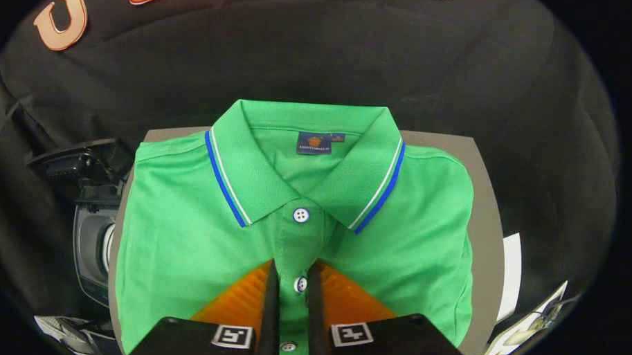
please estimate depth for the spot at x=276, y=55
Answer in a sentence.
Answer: The range from the camera to the spot at x=276, y=55 is 0.436 m.
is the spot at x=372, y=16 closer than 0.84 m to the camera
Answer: yep
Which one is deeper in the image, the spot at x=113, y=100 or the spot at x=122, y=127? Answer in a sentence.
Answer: Given the spot at x=122, y=127 and the spot at x=113, y=100, the farther one from the lens is the spot at x=122, y=127.
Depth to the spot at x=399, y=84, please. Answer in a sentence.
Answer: The distance between the lens and the spot at x=399, y=84 is 0.538 m.
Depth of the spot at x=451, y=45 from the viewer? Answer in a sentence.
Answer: The camera is separated from the spot at x=451, y=45 by 0.385 m.
